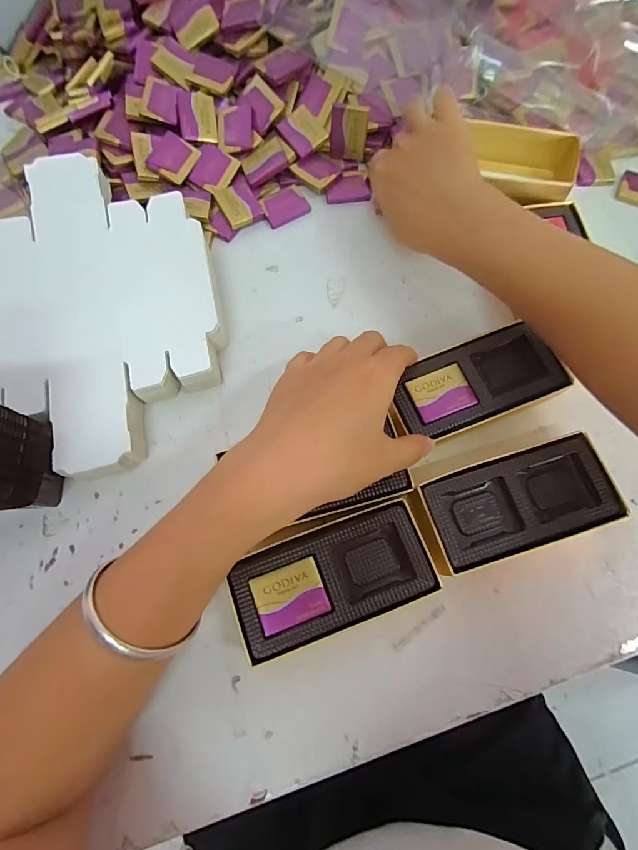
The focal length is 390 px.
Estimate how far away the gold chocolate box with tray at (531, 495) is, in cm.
24.5
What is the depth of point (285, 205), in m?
0.34
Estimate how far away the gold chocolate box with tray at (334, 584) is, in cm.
23.4
